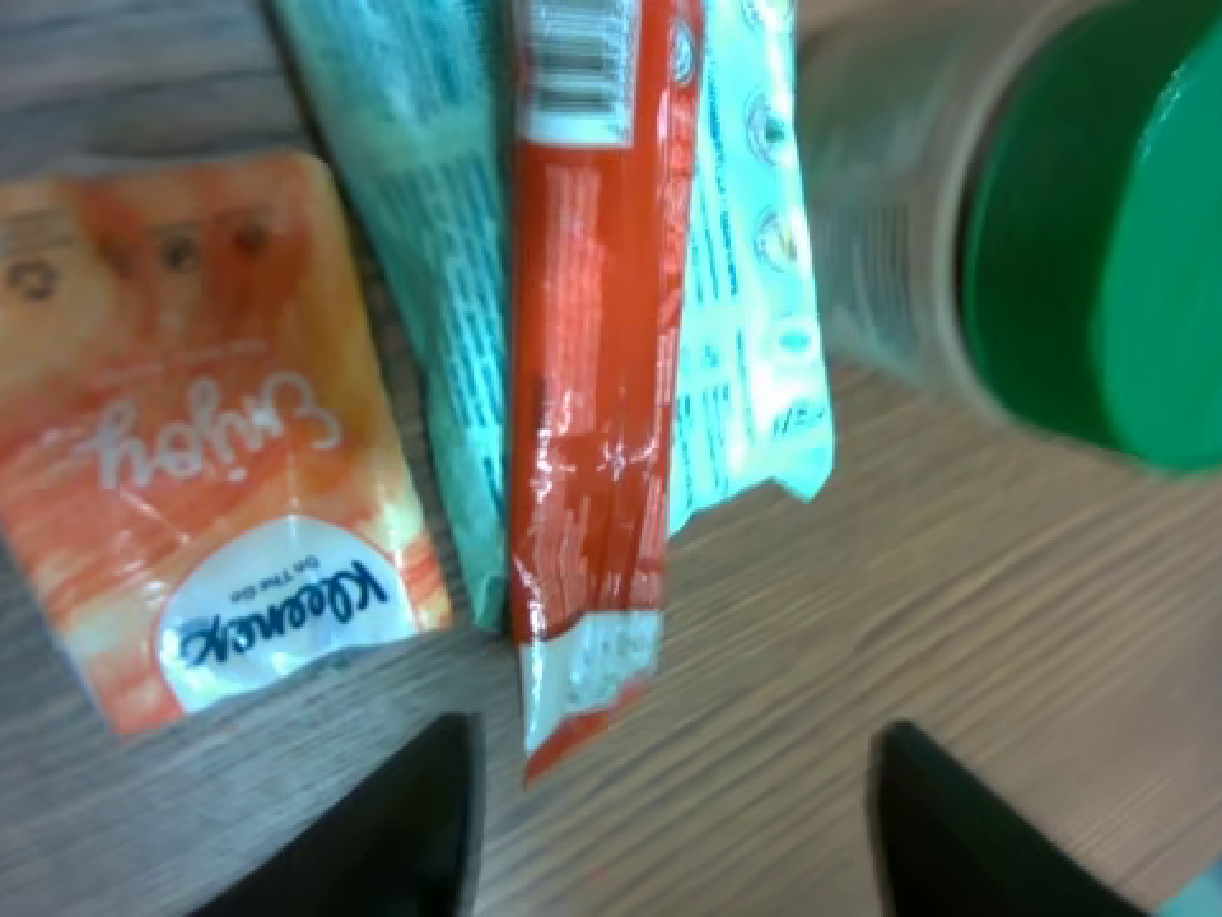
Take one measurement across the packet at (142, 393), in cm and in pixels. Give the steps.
Real size ~ 7.2 cm
Endpoints: (83, 180), (227, 695)
Apparent size = sqrt((227 - 83)**2 + (695 - 180)**2) = 535 px
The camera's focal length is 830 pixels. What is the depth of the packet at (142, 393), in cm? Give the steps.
Depth = focal length * real size / apparent size = 830 * 7.2 / 535 = 11.2 cm
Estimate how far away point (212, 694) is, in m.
0.119
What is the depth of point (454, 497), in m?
0.135
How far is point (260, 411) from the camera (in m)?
0.112
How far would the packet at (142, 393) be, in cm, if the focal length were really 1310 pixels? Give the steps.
Depth = focal length * real size / apparent size = 1310 * 7.2 / 535 = 17.6 cm
